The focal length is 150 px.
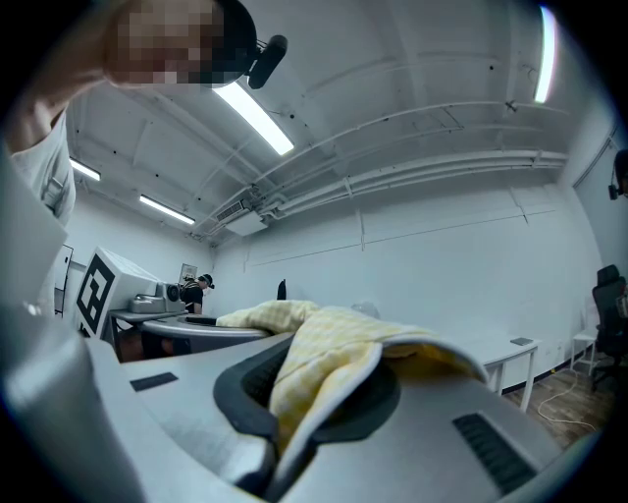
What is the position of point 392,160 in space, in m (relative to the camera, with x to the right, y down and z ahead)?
(1.292, -1.566, 2.024)

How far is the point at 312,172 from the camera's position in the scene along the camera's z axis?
2052 mm

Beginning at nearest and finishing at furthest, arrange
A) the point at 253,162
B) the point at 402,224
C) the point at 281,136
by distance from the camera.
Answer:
1. the point at 281,136
2. the point at 402,224
3. the point at 253,162

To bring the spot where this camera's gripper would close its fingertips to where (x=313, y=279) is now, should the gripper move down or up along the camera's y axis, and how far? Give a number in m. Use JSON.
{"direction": "down", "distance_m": 0.306}

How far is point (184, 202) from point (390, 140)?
3.973m

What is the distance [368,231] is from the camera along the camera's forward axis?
6.434 feet

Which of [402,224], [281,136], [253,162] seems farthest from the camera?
[253,162]

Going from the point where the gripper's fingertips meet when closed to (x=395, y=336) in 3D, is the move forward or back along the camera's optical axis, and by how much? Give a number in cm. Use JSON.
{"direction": "back", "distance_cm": 3.0}

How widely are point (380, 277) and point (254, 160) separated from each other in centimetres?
259.8

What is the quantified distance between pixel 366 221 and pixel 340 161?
941 mm

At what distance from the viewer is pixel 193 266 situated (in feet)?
11.118

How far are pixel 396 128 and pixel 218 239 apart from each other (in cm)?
482.8

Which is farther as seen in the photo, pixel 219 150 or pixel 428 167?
pixel 219 150

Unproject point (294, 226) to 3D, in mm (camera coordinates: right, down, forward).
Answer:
(-351, -536, 2689)

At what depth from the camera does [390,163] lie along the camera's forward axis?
2053 millimetres

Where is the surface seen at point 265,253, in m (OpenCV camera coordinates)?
(-0.970, -0.028, 2.875)

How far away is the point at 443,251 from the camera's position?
1397 millimetres

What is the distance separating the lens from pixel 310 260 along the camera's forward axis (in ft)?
7.535

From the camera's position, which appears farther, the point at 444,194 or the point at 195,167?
the point at 195,167

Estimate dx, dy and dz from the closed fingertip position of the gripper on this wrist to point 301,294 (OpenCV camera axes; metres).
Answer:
(-0.175, 0.536, 2.079)

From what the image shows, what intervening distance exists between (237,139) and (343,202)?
1935 mm

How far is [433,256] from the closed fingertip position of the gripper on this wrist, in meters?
1.936

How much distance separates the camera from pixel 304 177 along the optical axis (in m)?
2.103

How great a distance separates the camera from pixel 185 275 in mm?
3160

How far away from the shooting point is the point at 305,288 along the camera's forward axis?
2.187m

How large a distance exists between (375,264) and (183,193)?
381.9 cm

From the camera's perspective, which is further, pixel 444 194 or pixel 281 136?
pixel 444 194
